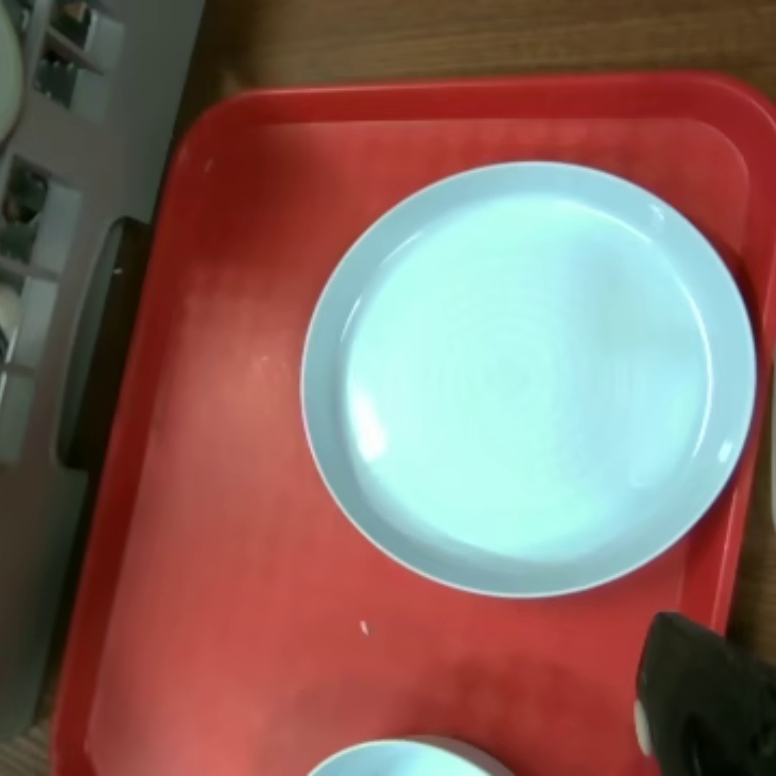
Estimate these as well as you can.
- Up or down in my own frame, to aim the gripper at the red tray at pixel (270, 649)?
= down
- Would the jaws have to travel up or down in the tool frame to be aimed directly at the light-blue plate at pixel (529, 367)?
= down
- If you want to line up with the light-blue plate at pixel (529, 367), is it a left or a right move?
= right
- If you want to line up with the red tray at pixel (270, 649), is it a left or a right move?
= left
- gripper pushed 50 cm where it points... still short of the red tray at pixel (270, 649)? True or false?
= False.
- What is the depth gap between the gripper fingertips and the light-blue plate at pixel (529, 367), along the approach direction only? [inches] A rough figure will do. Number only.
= 8
